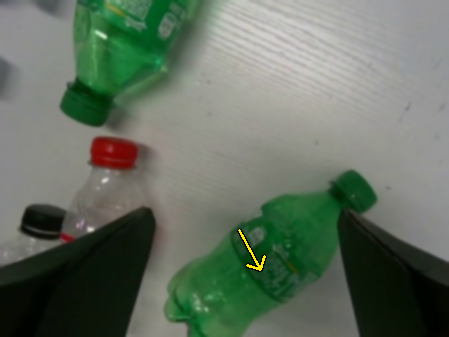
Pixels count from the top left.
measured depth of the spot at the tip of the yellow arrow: 21.2cm
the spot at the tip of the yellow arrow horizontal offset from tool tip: 0.6cm to the right
